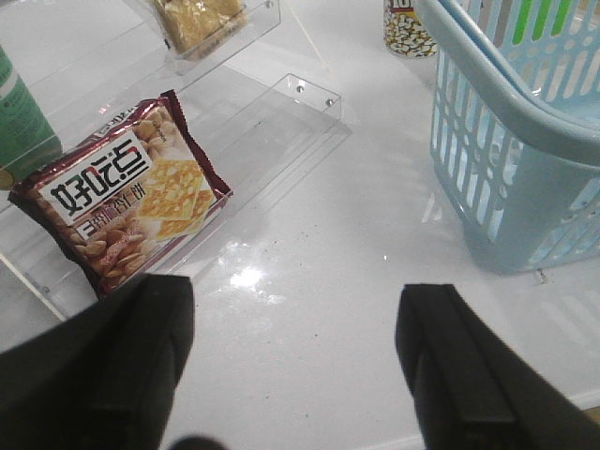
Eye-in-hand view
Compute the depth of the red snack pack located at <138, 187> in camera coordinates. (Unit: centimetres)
37.2 cm

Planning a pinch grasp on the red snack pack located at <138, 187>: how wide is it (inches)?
5.4 in

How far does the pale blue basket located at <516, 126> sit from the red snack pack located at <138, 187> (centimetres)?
27.7 cm

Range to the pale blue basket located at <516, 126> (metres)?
0.257 m

